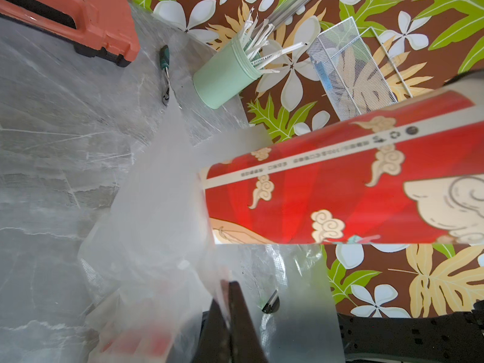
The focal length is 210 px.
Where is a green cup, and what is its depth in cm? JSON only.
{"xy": [229, 72], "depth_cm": 48.4}
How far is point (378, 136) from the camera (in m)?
0.074
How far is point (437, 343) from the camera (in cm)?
28.1
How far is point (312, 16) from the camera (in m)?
0.633
